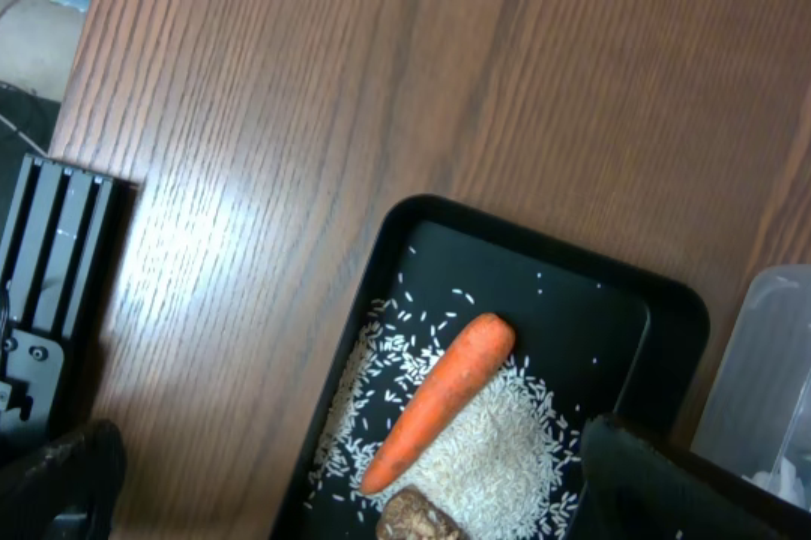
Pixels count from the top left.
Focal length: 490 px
<question>From the jaws, how far left or right is the carrot @ (x=461, y=374)?</question>
<answer>Right by 63 mm.</answer>
<question>What is the forward (approach-axis) distance from the jaw tips to the carrot @ (x=461, y=374)?</question>
<answer>155 mm.</answer>
